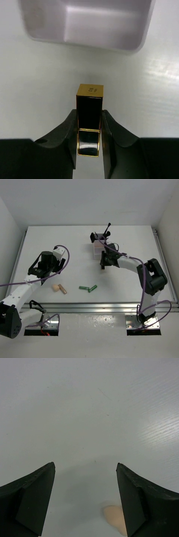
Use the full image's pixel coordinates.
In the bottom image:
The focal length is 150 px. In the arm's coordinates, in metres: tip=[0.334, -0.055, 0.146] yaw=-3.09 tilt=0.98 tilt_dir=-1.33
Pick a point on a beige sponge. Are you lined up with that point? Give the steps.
Beige sponge: pixel (114, 516)
Where the gripper would land if lowered straight down: (107, 462)
Error right in the picture ≈ 0.013 m
Error up in the picture ≈ -0.099 m
Picture right, in the arm's axes = (cos(yaw), sin(yaw)) = (cos(-3.09), sin(-3.09)) = (-0.999, -0.052)
Picture up, in the arm's axes = (-sin(yaw), cos(yaw)) = (0.052, -0.999)
Move = error right · picture right + error up · picture up = 0.013 · (-0.999, -0.052) + (-0.099) · (0.052, -0.999) = (-0.018, 0.098) m
Target = tip + move = (0.334, -0.055) + (-0.018, 0.098) = (0.316, 0.043) m
Length of the move = √((-0.018)² + 0.098²) = 0.100 m
Lined up (within 0.02 m)? 0.100 ≥ 0.02, so no
